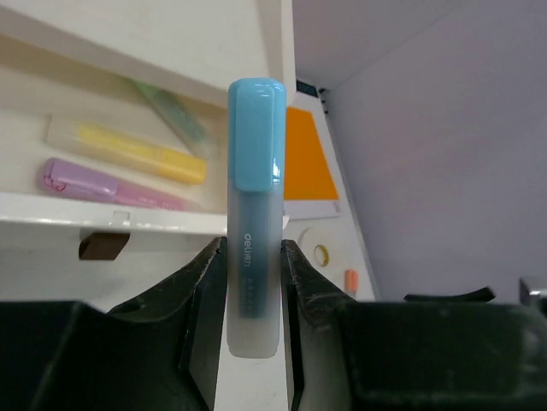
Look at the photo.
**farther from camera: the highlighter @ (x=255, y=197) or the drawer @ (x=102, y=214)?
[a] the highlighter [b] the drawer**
[b] the drawer

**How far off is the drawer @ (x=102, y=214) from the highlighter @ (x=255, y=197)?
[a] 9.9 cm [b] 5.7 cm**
[a] 9.9 cm

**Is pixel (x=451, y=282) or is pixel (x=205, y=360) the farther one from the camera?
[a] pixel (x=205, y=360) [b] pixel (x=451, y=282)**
[b] pixel (x=451, y=282)

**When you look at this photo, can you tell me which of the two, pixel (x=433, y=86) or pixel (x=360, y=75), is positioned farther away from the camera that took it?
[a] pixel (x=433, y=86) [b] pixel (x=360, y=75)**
[b] pixel (x=360, y=75)

